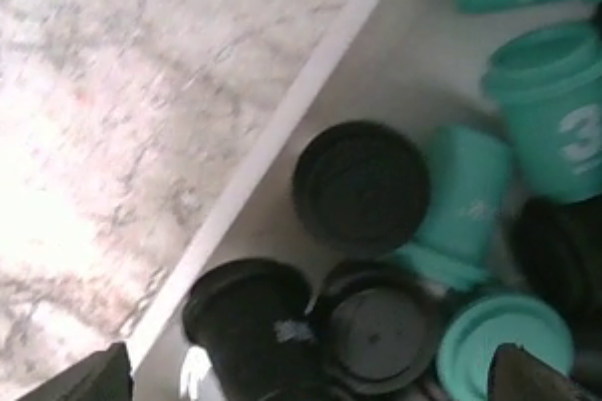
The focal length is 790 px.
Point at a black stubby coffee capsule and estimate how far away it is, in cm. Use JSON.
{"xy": [360, 185], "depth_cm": 20.2}
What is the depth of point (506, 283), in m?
0.250
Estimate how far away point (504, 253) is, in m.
0.248
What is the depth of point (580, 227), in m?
0.220
